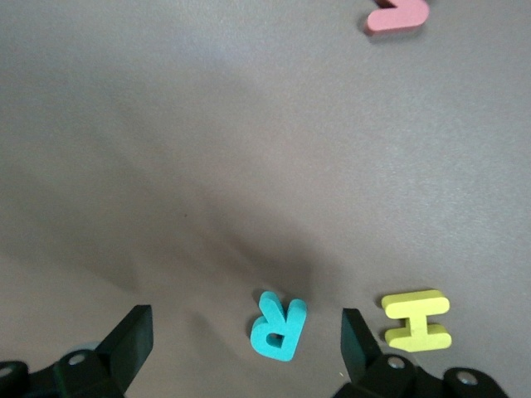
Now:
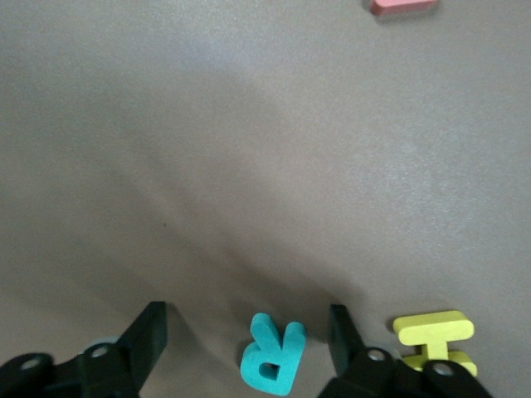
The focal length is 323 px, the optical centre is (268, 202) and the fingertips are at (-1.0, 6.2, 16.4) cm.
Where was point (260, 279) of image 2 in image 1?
[267, 262]
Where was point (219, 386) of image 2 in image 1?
[230, 352]
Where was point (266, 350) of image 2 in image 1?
[273, 322]
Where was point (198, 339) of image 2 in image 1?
[209, 310]
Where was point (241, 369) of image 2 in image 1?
[251, 338]
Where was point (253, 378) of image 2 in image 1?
[261, 346]
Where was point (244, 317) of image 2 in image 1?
[253, 294]
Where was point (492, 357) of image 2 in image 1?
[465, 329]
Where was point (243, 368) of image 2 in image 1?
[252, 337]
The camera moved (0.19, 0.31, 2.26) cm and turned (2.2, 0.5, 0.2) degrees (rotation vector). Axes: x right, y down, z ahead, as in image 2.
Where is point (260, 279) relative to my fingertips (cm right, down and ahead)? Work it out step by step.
Same point in image 1: (267, 262)
Lens distortion: small
Without the rotation = (267, 262) rotated by (-2.2, -0.5, -0.2) degrees = (264, 275)
Shift in x = 264 - 260 = 4 px, too small to triangulate
Depth: about 14.4 cm
Right of the camera = (x - centre x) * depth / focal length = (260 - 268) * 14.4 / 323 = -0.4 cm
Down from the camera = (y - centre y) * depth / focal length = (279 - 202) * 14.4 / 323 = 3.4 cm
From the fingertips = (right, down, depth) - fingertips = (-0.4, 3.4, 14.4) - (-1.0, 6.2, 16.4) = (0.6, -2.8, -2.0) cm
Would the fingertips close on that exact spot? no
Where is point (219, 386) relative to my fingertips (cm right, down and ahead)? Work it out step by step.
Same point in image 1: (230, 352)
Lens distortion: small
Without the rotation = (230, 352) rotated by (-2.2, -0.5, -0.2) degrees = (227, 368)
Shift in y = 368 - 386 = -18 px
Pixels from centre = 368 - 202 = 166 px
Depth = (focal length * move down - pixels from centre * move ahead) / shift = (323 * 0.31 - 166 * 2.26) / (-18) = (100.13 - 375.16) / (-18) = -275.03 / (-18) = 15.3 cm
Right of the camera = (x - centre x) * depth / focal length = (219 - 268) * 15.3 / 323 = -2.3 cm
Down from the camera = (y - centre y) * depth / focal length = (386 - 202) * 15.3 / 323 = 8.7 cm
From the fingertips = (right, down, depth) - fingertips = (-2.3, 8.7, 15.3) - (-1.0, 6.2, 16.4) = (-1.3, 2.5, -1.1) cm
Would the fingertips close on that exact spot? no
